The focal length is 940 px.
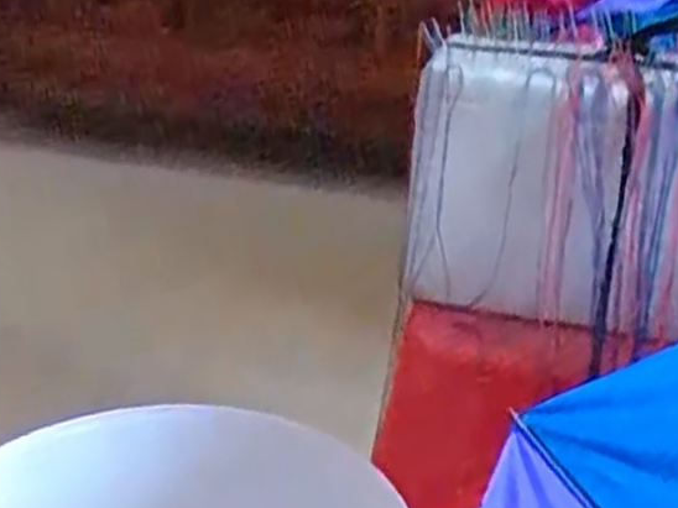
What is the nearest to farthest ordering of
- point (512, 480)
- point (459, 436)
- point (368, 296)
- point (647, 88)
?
point (512, 480), point (647, 88), point (459, 436), point (368, 296)

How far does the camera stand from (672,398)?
0.48m

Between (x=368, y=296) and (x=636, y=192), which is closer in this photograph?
(x=636, y=192)

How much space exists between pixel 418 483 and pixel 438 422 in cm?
5.1

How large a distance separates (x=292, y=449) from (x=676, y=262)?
0.31 m

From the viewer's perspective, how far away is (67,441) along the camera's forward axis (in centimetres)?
64.2

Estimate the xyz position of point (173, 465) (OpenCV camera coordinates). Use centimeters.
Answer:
(-11.8, 15.1, 67.9)

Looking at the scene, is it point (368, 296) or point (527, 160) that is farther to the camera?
point (368, 296)

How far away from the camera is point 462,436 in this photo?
663 mm

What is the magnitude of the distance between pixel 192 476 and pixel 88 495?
0.07 meters

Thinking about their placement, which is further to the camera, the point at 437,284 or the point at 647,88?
the point at 437,284

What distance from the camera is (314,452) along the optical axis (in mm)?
710

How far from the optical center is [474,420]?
26.18 inches

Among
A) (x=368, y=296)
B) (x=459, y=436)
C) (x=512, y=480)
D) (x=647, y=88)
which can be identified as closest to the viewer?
(x=512, y=480)

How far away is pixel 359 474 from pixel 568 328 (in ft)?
0.67

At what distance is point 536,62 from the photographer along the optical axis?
25.57 inches

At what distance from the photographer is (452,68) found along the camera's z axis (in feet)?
2.04

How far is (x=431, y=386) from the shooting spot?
0.68 meters

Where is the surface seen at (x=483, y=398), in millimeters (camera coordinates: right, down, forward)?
(103, 103, 668)

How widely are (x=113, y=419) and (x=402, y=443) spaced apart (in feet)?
0.67

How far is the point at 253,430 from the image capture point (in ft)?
2.26

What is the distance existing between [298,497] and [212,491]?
0.07 meters

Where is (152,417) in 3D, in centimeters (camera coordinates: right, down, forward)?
(-12.8, 11.3, 65.7)
